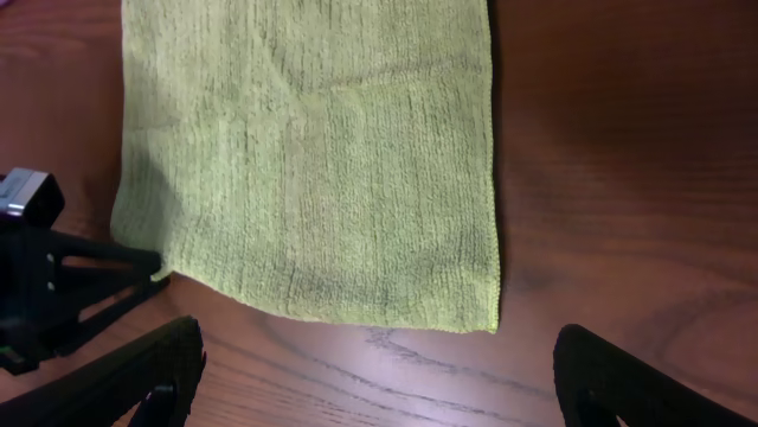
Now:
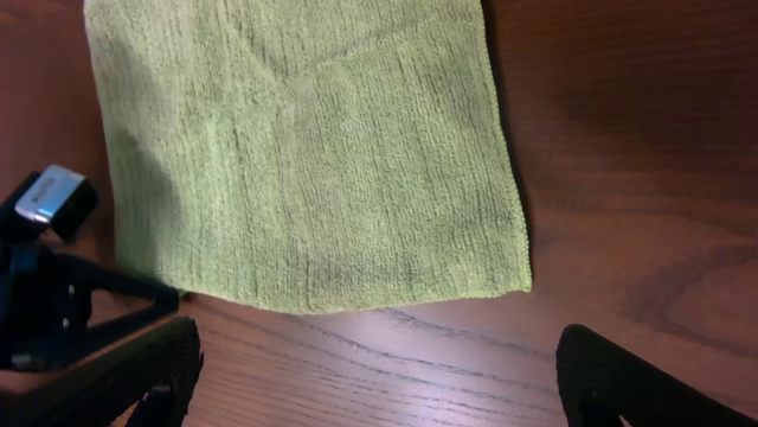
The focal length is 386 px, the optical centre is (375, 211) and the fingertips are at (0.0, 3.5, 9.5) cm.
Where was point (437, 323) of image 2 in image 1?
[439, 359]
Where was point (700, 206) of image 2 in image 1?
[691, 251]
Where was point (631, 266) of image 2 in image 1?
[628, 307]
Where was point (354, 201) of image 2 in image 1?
[347, 221]
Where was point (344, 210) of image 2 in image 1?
[336, 228]
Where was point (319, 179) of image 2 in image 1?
[317, 194]
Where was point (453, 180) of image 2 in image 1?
[441, 219]
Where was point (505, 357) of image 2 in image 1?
[506, 395]
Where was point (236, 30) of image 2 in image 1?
[260, 38]
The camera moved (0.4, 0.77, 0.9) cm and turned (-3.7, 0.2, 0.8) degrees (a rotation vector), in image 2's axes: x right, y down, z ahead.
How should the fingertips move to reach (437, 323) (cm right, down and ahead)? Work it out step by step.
Match in image 1: (439, 359)
Lens distortion: small
Without the rotation = (439, 359) rotated by (3.7, -0.2, -0.8) degrees = (438, 330)
Parallax in y = 330 - 323 = 7 px, too small to triangulate
Depth ≈ 21.8 cm
Right of the camera = (x - centre x) * depth / focal length = (437 - 375) * 21.8 / 386 = 3.5 cm
Down from the camera = (y - centre y) * depth / focal length = (323 - 211) * 21.8 / 386 = 6.3 cm
From the fingertips = (right, down, depth) - fingertips = (3.5, 6.3, 21.8) - (0.0, 3.5, 9.5) = (3.5, 2.8, 12.3) cm
Between the fingers? no
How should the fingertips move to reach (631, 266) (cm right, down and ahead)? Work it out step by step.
Match in image 1: (628, 307)
Lens distortion: small, but the point shifts too little to triangulate reliably
Depth ≈ 18.1 cm
Right of the camera ≈ 12.2 cm
Down from the camera ≈ 2.6 cm
From the fingertips = (right, down, depth) - fingertips = (12.2, 2.6, 18.1) - (0.0, 3.5, 9.5) = (12.2, -0.9, 8.6) cm
Between the fingers? no
